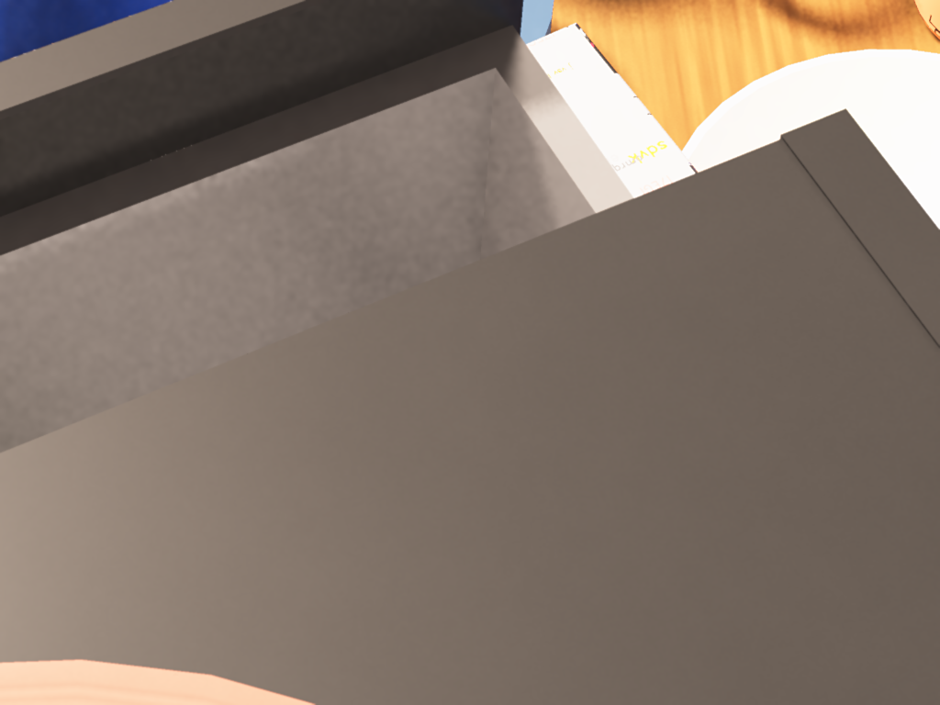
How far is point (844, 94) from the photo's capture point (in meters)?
0.864

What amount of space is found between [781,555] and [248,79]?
0.146 meters

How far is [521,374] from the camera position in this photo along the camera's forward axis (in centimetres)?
42.3

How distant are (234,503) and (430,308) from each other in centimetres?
4.7

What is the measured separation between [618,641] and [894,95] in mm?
498

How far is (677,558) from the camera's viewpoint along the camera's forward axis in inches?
15.97

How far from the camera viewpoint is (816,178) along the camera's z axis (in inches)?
17.61

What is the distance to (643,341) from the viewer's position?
42.8 centimetres

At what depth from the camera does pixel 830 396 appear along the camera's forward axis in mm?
424

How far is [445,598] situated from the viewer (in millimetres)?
400

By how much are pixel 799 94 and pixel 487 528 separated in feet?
1.564

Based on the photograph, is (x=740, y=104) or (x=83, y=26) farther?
(x=740, y=104)

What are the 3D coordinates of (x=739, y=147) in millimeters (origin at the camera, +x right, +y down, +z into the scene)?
(84, -64, 850)

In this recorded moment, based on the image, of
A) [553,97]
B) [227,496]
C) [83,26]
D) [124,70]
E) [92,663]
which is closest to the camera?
[92,663]

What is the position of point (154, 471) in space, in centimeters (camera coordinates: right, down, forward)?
(-4.7, 1.8, 41.0)

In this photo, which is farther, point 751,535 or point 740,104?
point 740,104

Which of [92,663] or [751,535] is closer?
[92,663]

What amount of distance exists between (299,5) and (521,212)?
7.0 centimetres

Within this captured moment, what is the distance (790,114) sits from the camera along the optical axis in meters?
0.859

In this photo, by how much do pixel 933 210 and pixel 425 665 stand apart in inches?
19.52

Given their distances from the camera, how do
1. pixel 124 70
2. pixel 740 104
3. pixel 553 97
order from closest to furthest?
1. pixel 124 70
2. pixel 553 97
3. pixel 740 104

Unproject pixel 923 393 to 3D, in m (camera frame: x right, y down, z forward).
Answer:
(0.070, 0.006, 0.425)

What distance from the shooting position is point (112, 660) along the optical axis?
15.42 inches
